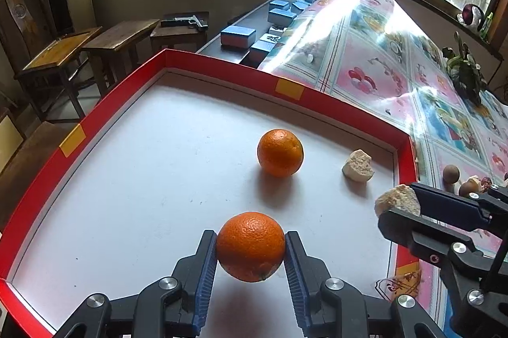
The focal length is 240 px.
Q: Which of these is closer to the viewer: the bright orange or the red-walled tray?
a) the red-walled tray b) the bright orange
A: b
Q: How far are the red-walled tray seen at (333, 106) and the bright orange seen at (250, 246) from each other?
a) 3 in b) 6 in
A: b
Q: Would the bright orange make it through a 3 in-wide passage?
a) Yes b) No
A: a
